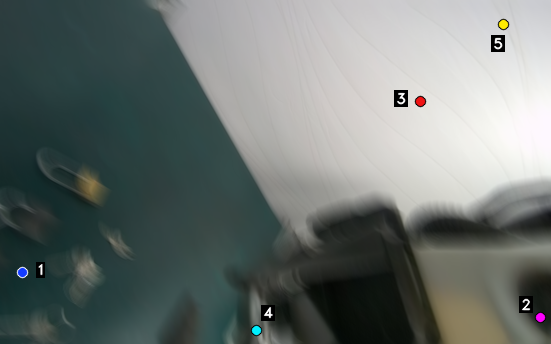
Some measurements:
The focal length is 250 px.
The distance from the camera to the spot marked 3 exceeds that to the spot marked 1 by 38.8 cm.
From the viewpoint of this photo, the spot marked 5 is 54.4 cm away.
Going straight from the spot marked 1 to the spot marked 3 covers 74.1 cm.
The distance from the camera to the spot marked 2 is 9.6 cm.
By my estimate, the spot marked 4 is 10.5 cm from the camera.
